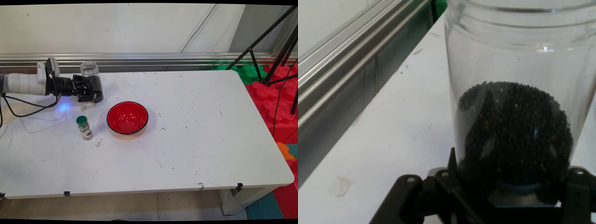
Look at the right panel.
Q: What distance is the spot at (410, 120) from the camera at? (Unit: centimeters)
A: 31.9cm.
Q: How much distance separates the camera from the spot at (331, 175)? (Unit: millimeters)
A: 273mm.
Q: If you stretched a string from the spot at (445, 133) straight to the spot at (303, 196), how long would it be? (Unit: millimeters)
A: 146mm.
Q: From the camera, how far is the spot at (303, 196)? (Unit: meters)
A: 0.259m.
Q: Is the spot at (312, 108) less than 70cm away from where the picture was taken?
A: Yes.
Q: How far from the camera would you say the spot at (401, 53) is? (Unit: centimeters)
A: 81.1cm.
